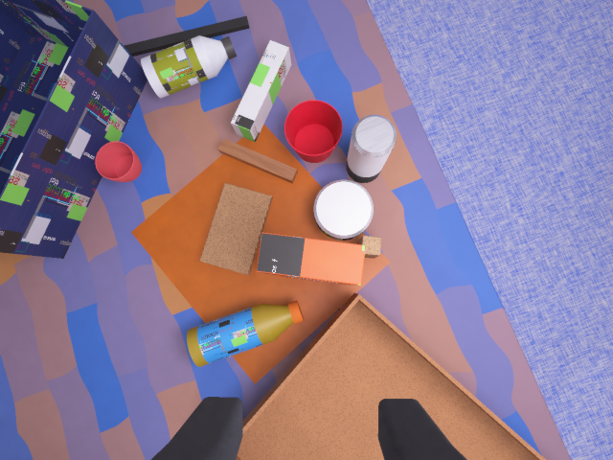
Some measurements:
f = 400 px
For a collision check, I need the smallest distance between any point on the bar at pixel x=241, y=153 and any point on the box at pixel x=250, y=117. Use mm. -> 17
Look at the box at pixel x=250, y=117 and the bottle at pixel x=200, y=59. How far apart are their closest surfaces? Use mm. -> 45
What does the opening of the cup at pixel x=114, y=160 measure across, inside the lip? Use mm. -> 55
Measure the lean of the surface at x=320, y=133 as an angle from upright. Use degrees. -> 90
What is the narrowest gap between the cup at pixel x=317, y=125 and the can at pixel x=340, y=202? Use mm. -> 37
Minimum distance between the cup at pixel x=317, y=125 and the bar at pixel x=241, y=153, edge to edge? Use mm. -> 18
